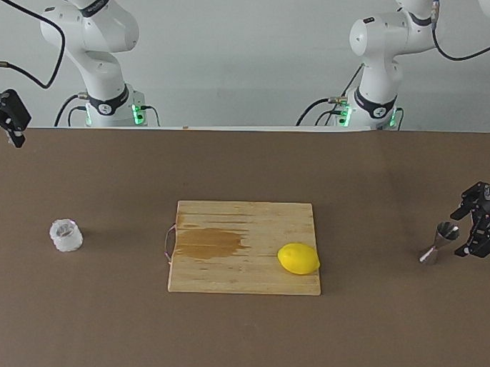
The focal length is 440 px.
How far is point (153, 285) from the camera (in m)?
0.965
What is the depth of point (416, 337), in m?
0.899
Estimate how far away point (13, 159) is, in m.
1.174
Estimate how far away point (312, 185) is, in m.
1.137
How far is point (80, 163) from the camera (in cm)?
117.3
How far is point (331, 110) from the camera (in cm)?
143.1
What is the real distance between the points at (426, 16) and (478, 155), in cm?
40.6
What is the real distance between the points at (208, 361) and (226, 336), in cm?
6.1
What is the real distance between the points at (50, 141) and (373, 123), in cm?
94.7
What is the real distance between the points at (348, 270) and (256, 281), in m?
0.216
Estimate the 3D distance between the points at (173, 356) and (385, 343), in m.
0.428
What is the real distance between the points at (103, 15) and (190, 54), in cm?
73.1
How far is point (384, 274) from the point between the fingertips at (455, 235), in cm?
16.8
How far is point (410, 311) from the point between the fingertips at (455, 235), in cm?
18.6
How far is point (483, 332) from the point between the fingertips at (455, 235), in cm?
20.5
